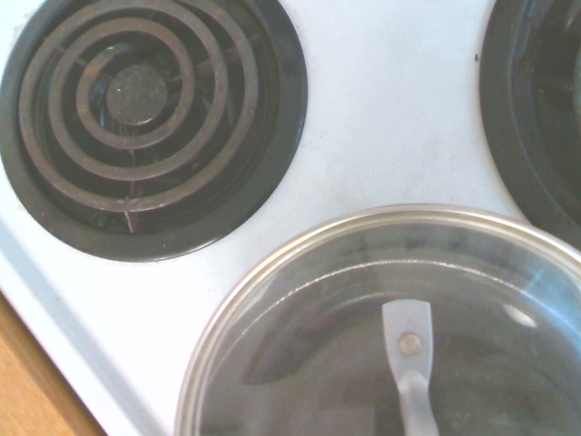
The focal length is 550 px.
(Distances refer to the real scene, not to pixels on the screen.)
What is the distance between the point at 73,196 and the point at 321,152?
144 millimetres

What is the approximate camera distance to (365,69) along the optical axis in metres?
0.317

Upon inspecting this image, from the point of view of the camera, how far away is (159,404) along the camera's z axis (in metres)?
0.298

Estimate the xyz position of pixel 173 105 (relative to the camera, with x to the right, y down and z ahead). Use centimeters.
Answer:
(-6.8, -6.2, 32.0)

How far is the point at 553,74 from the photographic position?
0.300 meters

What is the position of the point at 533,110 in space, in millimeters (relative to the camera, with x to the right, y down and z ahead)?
(130, -55, 298)

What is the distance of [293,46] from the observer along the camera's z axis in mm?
321

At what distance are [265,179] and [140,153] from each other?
0.074 m

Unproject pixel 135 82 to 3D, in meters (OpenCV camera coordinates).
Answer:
(-0.091, -0.077, 0.325)

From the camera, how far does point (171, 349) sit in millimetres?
303

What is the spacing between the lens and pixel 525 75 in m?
0.301

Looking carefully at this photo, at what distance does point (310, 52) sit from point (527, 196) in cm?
14.5

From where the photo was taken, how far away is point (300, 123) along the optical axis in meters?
0.314

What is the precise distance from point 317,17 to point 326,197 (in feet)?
0.352

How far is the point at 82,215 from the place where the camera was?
31.8 cm

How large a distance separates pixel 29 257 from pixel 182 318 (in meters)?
0.097

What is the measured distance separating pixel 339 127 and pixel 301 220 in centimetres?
5.7

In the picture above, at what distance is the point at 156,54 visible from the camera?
327 mm
